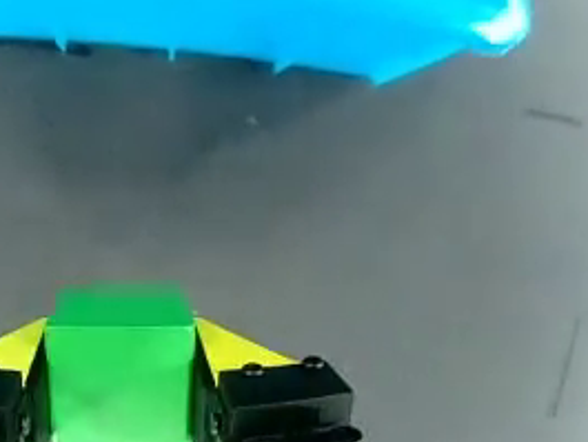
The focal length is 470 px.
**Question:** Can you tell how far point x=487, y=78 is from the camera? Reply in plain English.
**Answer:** Point x=487, y=78 appears at a camera distance of 7.0 inches.

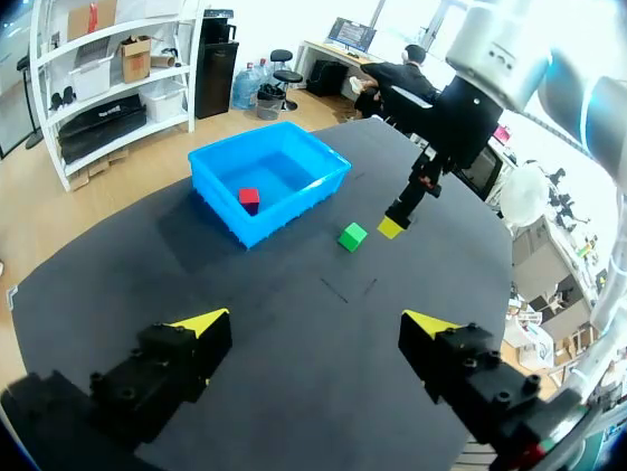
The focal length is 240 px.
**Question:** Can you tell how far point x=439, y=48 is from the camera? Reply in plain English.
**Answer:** Point x=439, y=48 appears at a camera distance of 77.4 inches.

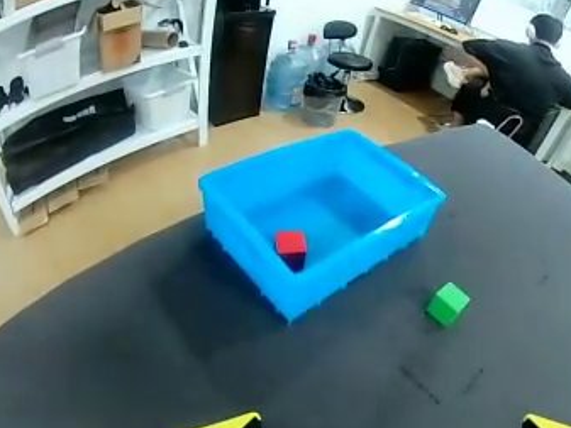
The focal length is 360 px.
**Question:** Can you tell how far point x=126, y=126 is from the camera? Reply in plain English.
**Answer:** Point x=126, y=126 appears at a camera distance of 64.1 inches.

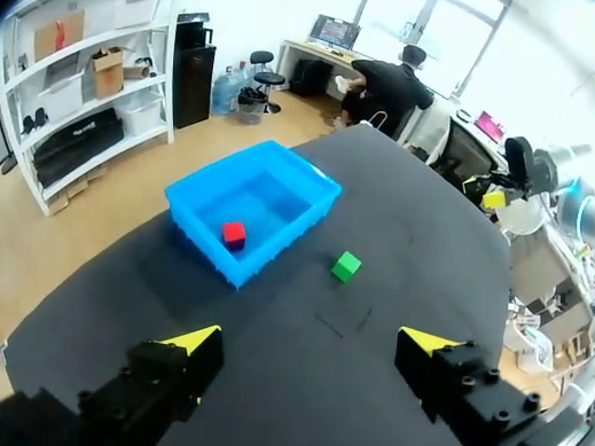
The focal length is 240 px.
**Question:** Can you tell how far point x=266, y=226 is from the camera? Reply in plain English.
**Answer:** Point x=266, y=226 appears at a camera distance of 15.4 inches.

